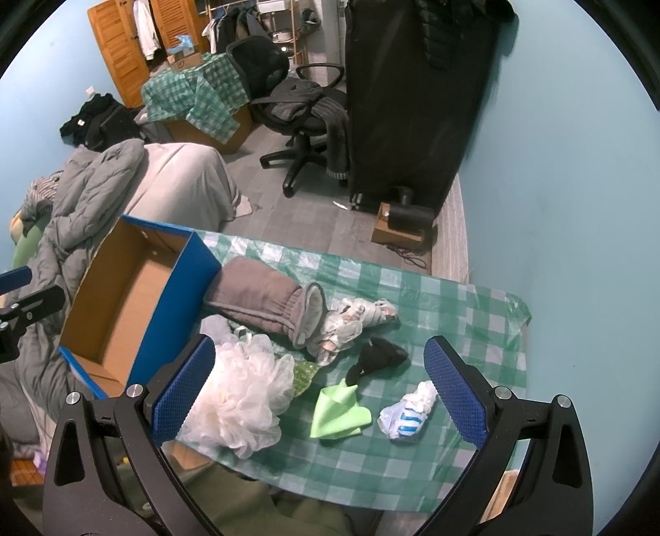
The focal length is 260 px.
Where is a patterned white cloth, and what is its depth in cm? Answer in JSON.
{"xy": [354, 322], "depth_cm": 34.2}
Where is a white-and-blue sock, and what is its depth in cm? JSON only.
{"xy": [408, 412], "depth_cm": 26.8}
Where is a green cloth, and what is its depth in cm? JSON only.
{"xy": [338, 412], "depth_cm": 29.5}
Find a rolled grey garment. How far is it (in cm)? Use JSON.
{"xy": [264, 300], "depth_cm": 35.6}
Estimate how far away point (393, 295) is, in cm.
40.3
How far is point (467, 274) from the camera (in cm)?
72.2
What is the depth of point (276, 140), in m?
1.770
